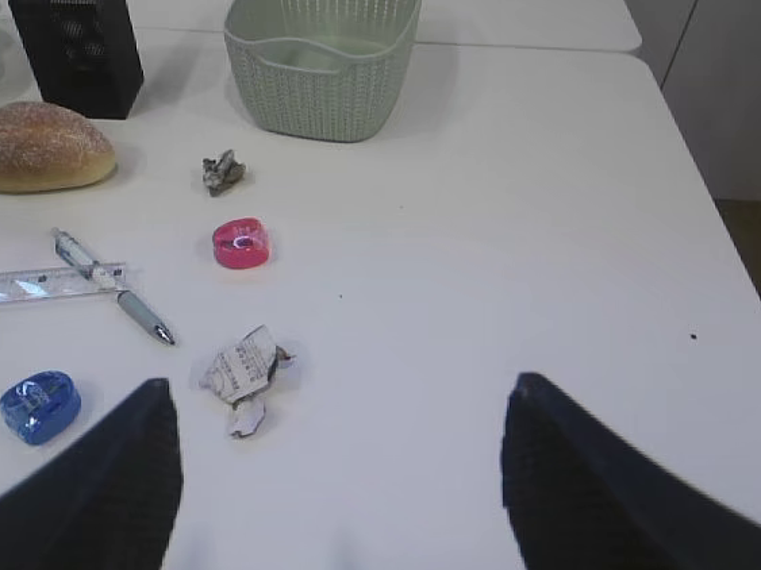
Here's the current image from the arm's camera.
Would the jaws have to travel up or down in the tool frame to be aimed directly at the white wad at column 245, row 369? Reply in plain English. Shift down.
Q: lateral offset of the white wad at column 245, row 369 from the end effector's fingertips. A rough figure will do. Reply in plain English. Should be 5 cm to the left.
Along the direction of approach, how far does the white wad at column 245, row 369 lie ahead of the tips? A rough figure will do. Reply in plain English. Approx. 24 cm.
